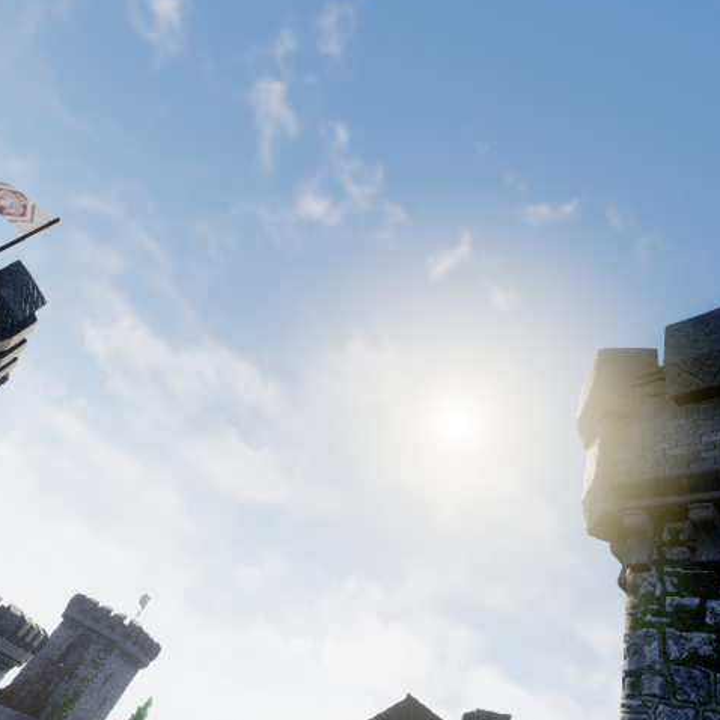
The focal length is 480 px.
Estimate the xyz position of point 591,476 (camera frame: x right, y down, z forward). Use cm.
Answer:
(428, 214, 856)

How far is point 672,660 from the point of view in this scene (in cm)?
604

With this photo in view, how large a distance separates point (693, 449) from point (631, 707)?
3804 millimetres

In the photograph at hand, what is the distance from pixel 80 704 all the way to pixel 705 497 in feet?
279

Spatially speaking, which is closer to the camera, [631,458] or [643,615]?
[643,615]

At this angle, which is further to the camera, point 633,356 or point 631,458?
point 633,356

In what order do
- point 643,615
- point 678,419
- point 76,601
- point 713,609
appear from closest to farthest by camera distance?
point 713,609 < point 643,615 < point 678,419 < point 76,601

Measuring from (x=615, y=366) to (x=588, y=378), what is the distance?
82 cm

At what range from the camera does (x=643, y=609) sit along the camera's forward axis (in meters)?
6.76

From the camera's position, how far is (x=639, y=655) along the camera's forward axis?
21.0 ft

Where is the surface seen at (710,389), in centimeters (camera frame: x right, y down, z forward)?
(597, 50, 769)

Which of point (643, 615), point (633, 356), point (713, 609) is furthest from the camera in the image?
point (633, 356)

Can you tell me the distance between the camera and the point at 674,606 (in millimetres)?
6463

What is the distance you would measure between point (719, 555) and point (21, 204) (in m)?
26.7

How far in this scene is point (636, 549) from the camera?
288 inches

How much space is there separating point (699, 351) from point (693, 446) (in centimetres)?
178

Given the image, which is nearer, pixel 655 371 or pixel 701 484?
pixel 701 484

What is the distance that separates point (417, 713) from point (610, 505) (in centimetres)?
4568

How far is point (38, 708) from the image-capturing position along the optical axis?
6646cm

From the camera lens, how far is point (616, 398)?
9133 mm

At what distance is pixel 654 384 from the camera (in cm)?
890

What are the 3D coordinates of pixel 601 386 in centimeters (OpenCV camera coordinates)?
(493, 54, 937)

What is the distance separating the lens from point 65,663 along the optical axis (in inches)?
2946
